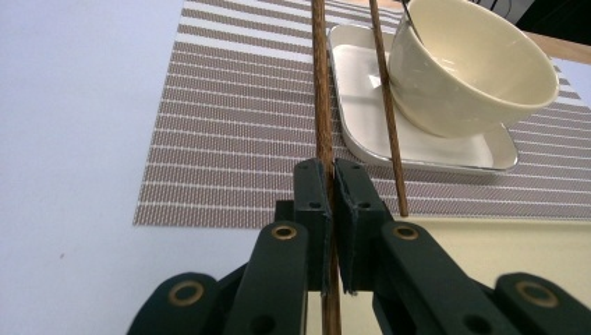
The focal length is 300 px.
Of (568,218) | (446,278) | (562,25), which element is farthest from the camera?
(562,25)

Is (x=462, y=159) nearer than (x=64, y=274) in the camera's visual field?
No

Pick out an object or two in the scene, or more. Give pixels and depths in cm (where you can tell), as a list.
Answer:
- brown chopstick (321, 105)
- white square plate (363, 105): 24.8 cm

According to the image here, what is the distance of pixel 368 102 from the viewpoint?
0.827ft

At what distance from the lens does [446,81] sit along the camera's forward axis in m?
0.19

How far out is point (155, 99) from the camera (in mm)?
203

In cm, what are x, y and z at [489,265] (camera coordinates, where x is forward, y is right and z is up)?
(19.5, 12.6, -6.4)

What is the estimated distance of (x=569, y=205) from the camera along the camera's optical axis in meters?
0.25

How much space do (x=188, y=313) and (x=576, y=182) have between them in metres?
0.34

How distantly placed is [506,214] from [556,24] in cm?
136.5

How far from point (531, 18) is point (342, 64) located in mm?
1344

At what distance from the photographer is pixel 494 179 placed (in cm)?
24.2

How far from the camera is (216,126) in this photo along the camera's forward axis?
7.99 inches

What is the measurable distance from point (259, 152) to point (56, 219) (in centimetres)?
11.4

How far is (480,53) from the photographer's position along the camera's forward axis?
258 mm

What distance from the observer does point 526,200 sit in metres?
0.24

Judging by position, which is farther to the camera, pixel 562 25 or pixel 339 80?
pixel 562 25

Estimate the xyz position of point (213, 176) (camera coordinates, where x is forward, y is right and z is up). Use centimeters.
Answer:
(18.3, -5.0, -0.5)
